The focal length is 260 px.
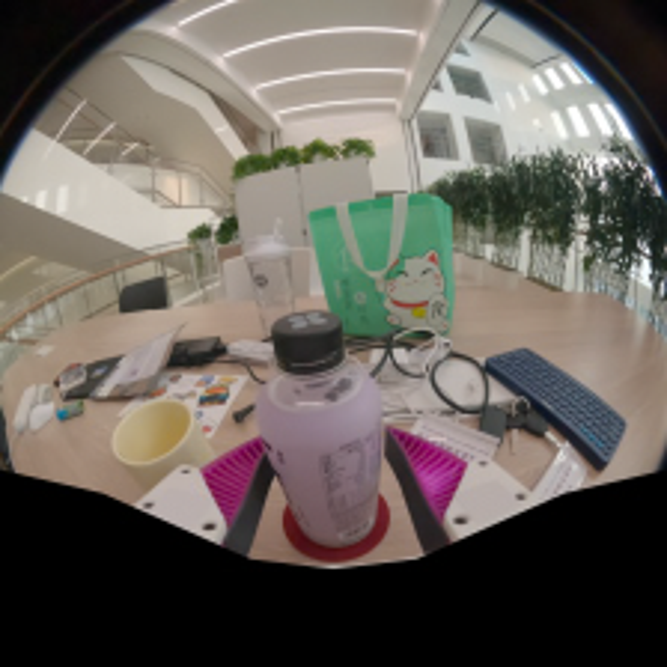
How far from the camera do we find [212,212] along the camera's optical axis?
17.466ft

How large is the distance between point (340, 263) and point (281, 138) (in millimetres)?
7924

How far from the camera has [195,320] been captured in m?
0.74

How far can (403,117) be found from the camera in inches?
198.23

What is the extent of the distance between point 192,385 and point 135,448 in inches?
8.62

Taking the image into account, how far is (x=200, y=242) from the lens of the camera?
2957 millimetres

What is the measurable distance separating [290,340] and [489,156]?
7.07 meters

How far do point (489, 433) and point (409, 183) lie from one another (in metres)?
7.28

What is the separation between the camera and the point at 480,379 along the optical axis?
335 mm

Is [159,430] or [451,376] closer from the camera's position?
[159,430]

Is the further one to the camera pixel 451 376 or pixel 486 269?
pixel 486 269

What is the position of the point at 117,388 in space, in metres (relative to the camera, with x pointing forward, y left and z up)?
(0.358, 0.422, -0.110)

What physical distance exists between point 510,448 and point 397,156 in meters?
7.47

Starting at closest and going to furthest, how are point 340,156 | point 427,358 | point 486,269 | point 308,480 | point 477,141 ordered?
point 308,480 → point 427,358 → point 340,156 → point 486,269 → point 477,141

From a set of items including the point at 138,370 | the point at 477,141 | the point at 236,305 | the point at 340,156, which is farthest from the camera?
the point at 477,141

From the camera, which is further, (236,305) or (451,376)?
(236,305)

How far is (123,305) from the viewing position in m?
1.33

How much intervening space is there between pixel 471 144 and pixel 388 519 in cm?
716.6

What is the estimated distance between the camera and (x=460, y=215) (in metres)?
3.77

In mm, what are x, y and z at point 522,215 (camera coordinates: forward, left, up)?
(2255, -2253, 1393)

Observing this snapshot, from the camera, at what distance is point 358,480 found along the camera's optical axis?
0.363 feet

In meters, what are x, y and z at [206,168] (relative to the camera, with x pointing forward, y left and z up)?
(4.740, 3.078, 3.932)

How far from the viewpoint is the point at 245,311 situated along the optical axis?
76.6 centimetres
